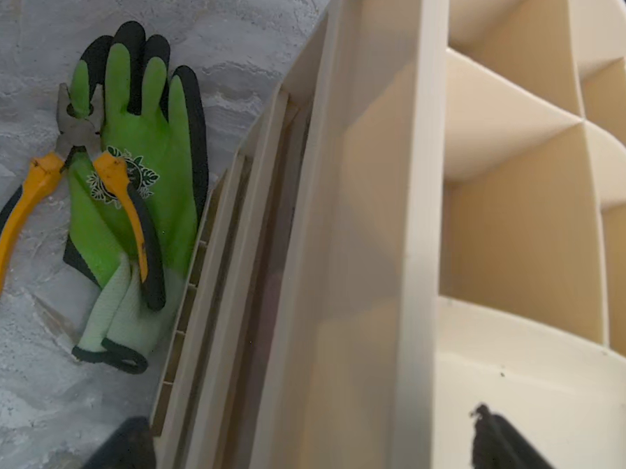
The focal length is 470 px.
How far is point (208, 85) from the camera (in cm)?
39.8
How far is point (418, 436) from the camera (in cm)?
7.7
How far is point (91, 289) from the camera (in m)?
0.314
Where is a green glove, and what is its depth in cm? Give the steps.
Pixel: (153, 133)
Opposite edges: (132, 371), (142, 27)
Size in the image = √((142 − 132)² + (371 − 27)²) = 344 px
Physical size ≈ 23.9 cm
Distance from the camera = focal length × physical size ÷ size in the image = 470 × 23.9 ÷ 344 = 32.7 cm
